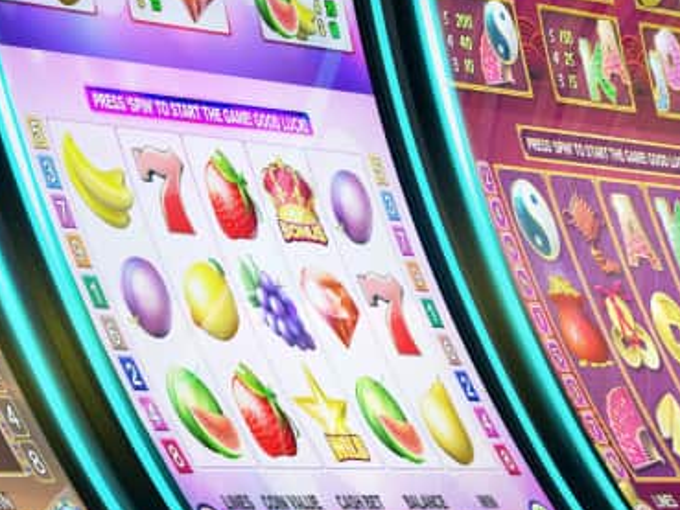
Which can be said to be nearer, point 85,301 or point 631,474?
point 85,301

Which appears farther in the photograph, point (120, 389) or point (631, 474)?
point (631, 474)

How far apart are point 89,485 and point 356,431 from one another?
599 mm

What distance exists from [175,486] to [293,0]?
3.23ft

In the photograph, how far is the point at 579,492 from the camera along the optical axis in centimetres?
363

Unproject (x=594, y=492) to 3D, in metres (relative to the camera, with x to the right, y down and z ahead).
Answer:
(0.39, 0.37, 3.63)

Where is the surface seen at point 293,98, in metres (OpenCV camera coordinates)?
(-0.07, -0.24, 3.62)

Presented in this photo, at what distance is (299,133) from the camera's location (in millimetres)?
3605

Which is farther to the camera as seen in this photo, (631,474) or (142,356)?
(631,474)

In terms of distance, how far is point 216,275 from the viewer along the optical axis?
132 inches

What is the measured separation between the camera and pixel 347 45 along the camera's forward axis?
375 cm

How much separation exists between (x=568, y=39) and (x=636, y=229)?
0.36 m

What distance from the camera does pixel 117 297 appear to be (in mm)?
3176

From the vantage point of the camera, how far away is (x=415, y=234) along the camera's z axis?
12.2 feet

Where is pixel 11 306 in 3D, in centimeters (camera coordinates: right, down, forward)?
(-42, 7, 299)

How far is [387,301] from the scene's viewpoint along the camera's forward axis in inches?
141

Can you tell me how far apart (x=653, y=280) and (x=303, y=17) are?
811mm

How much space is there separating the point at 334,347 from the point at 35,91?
602mm

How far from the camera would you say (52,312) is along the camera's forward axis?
3034mm

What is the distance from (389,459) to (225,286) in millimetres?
345

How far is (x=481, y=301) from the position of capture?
3775mm
